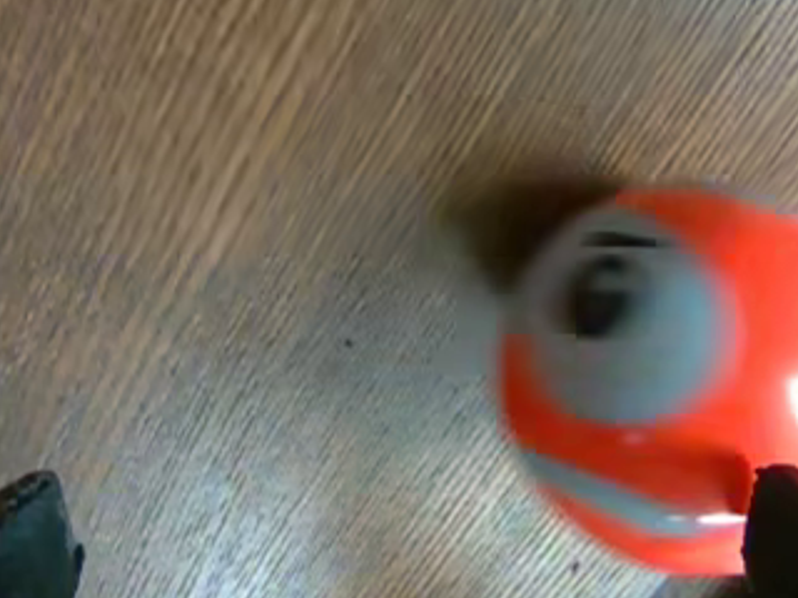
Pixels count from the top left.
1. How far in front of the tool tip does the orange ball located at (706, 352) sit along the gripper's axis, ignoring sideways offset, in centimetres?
approximately 1.8 cm
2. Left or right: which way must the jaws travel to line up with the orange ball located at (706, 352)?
right
